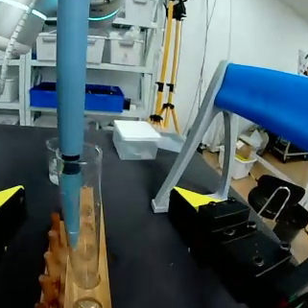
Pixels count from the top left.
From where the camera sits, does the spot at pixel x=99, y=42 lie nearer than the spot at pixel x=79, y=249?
no
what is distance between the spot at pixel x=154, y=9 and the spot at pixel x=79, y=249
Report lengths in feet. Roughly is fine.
roughly 6 ft
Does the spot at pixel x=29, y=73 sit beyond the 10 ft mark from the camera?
no
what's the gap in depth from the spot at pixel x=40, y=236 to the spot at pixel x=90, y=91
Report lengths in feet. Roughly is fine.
roughly 6 ft
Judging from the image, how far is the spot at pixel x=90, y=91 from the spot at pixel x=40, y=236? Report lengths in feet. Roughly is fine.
roughly 6 ft
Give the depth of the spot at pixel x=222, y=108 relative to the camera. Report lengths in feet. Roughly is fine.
roughly 1 ft
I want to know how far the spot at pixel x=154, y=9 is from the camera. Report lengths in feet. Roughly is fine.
roughly 5 ft
